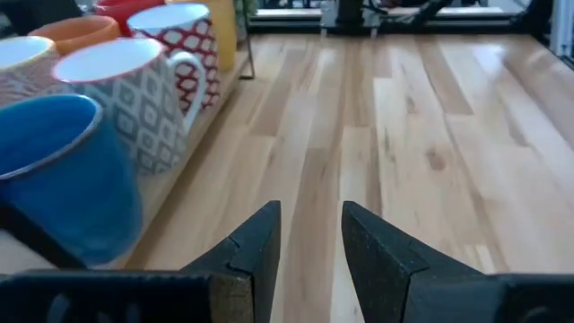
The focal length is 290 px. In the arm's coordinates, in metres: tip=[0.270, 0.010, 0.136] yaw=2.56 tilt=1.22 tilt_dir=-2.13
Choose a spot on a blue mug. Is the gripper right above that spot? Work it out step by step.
Blue mug: at (54, 170)
Spot straight below the gripper: below the picture
Gap right in the picture ≈ -0.133 m
Gap up in the picture ≈ 0.040 m
Picture right, in the arm's axes = (cos(yaw), sin(yaw)) = (cos(2.56), sin(2.56)) = (-0.836, 0.549)
Picture up, in the arm's axes = (-sin(yaw), cos(yaw)) = (-0.549, -0.836)
Move = gap right * picture right + gap up * picture up = -0.133 * (-0.836, 0.549) + 0.040 * (-0.549, -0.836) = (0.089, -0.106) m
New position = tip + move = (0.270, 0.010) + (0.089, -0.106) = (0.359, -0.096) m
Length of the move = sqrt(0.089^2 + (-0.106)^2) = 0.138 m
Lined up (within 0.02 m)? 0.138 >= 0.02, so no
